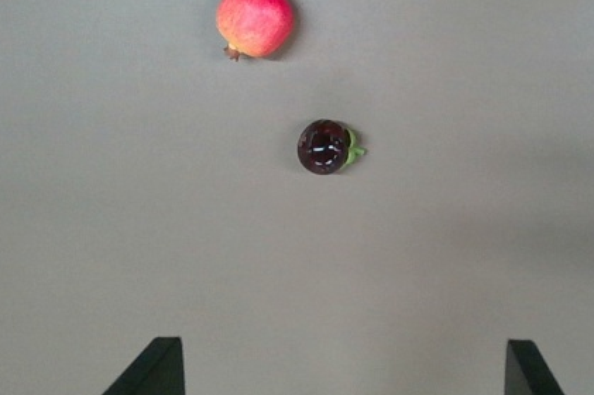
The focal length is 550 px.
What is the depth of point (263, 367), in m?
0.705
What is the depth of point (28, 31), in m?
0.646
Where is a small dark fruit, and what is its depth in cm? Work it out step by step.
Location: (328, 148)
Edge pixels: (301, 162), (351, 130)
Apparent span = sqrt((351 - 301)^2 + (162 - 130)^2) = 59 px
True span: about 6.5 cm
Distance from the camera = focal length * true span / apparent span = 550 * 6.5 / 59 = 60.6 cm
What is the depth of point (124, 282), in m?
0.696
